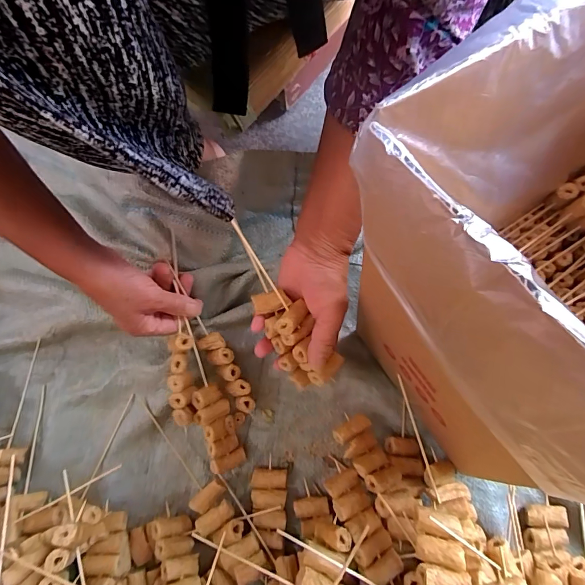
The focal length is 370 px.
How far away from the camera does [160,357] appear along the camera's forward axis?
1.470ft

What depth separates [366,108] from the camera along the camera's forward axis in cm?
28.2

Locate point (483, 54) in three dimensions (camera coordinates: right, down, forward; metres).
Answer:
(0.090, -0.113, 0.176)

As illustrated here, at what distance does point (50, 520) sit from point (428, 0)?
578mm

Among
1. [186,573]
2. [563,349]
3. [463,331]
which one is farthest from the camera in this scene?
[186,573]

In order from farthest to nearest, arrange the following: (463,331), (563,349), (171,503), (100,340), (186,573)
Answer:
(100,340)
(171,503)
(186,573)
(463,331)
(563,349)

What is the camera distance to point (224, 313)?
0.441 metres

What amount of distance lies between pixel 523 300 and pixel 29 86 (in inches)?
9.98

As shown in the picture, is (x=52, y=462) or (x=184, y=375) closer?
(x=184, y=375)

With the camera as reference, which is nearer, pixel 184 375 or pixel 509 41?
pixel 509 41

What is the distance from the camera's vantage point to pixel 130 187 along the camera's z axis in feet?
1.488

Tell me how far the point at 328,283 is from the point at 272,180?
0.189 m

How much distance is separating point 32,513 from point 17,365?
180 mm

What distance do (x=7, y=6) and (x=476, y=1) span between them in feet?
0.858

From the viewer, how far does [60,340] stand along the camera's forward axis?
47.7cm

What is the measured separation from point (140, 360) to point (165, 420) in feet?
0.256

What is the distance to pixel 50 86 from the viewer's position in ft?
0.673

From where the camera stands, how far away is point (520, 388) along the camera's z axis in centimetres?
14.5

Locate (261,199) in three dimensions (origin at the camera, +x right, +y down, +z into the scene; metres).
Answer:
(-0.039, -0.118, 0.473)

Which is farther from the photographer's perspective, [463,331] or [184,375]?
[184,375]

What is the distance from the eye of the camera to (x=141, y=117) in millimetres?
271

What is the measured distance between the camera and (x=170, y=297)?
0.391 meters

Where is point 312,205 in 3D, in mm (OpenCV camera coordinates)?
(18, -80, 342)
